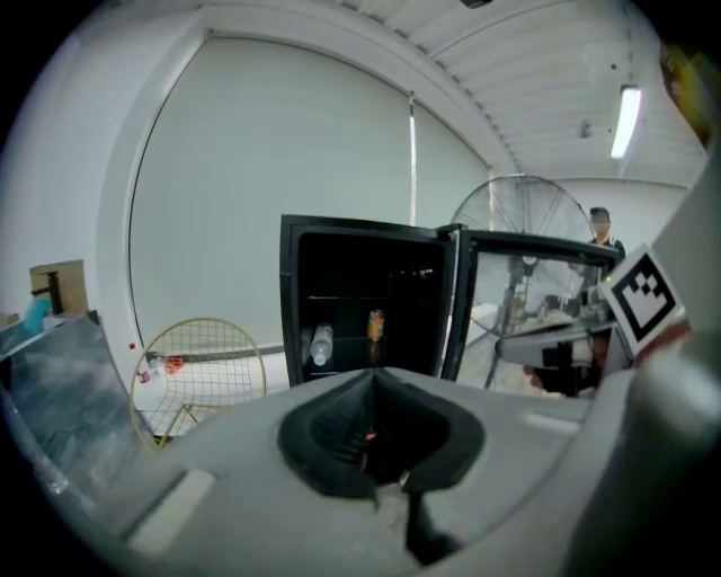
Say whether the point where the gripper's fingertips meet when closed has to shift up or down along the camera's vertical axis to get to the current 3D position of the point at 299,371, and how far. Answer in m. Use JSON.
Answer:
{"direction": "down", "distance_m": 0.125}

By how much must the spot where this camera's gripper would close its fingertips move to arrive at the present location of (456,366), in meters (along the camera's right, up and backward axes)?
(0.202, -0.132, -0.239)

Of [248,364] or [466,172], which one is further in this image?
[466,172]

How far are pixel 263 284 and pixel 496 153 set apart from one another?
10.336ft

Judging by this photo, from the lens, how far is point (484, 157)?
175.9cm

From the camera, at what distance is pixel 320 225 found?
0.958 feet

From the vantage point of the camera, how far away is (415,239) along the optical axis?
334 millimetres

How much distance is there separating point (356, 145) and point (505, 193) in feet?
2.963

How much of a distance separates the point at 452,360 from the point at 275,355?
937mm

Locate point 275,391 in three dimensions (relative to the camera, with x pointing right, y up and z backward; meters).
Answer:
(-0.427, -0.487, -0.666)

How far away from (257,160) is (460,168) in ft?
6.312

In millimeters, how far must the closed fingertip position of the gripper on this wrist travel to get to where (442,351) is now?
346

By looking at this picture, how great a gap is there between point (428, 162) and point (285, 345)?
5.529 ft

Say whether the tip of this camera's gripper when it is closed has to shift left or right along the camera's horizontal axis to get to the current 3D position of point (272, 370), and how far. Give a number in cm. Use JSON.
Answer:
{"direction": "left", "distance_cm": 49.6}

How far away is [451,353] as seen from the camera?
0.341 m

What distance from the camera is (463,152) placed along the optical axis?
1530 millimetres

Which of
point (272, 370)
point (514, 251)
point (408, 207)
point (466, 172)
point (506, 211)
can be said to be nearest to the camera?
point (514, 251)

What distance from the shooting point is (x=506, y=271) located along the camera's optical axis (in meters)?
0.297

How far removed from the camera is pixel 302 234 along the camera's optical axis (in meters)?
0.290

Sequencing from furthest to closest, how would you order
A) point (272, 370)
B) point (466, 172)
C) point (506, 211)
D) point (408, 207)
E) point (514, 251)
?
point (466, 172) → point (408, 207) → point (272, 370) → point (506, 211) → point (514, 251)

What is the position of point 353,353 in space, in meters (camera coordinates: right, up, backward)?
(-0.045, -0.219, -0.542)

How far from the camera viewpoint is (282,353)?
3.007 ft

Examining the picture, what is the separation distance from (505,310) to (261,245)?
975mm

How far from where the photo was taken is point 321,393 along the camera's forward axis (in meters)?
0.074

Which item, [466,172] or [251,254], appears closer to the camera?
[251,254]

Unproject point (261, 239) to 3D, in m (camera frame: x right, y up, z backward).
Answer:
(-0.522, 0.240, -0.751)

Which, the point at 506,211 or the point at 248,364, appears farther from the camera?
the point at 248,364
